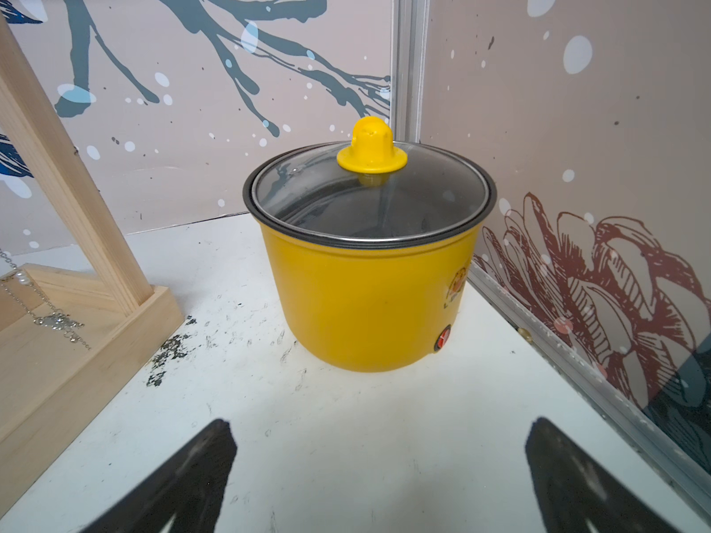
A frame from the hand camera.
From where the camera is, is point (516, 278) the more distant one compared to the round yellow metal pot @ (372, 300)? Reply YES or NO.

YES

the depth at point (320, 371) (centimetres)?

23.9 cm

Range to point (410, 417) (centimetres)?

20.7 cm

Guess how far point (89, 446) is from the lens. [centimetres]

20.7 cm

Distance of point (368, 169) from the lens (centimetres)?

19.4 cm

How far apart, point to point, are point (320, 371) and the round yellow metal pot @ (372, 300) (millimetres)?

92 mm

